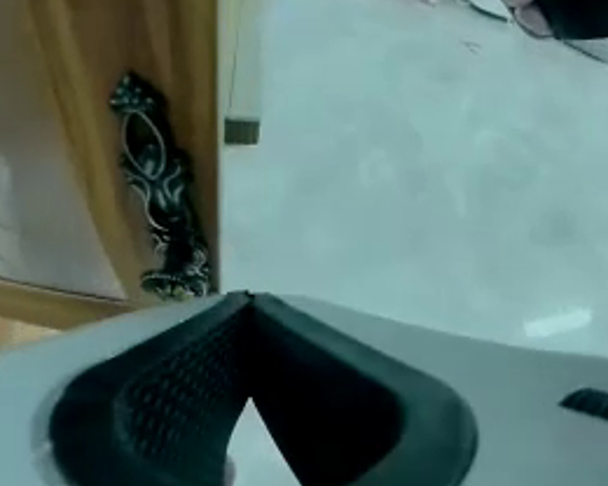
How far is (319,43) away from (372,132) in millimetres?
621

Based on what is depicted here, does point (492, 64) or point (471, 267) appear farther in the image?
point (492, 64)

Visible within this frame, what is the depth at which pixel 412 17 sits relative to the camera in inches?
67.50

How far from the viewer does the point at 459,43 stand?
1576 mm

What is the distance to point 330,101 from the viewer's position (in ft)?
3.653

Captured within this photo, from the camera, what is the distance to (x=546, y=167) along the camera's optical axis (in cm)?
107.1

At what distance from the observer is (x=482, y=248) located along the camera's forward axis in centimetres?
86.2

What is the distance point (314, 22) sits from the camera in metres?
1.498

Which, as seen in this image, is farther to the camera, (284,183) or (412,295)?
(284,183)

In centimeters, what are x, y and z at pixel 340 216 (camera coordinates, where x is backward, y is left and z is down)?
(-85.6, -8.7, -6.2)

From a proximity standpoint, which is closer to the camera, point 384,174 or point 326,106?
point 384,174

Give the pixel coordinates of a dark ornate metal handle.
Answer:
(157, 188)

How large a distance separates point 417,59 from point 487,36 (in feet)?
2.387

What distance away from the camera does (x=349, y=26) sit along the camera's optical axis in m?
1.508

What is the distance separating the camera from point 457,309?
77.2 cm

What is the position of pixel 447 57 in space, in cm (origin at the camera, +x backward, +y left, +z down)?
(-145.4, -70.4, -81.5)

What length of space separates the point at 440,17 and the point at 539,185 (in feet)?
4.514

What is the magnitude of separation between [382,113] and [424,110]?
170 millimetres
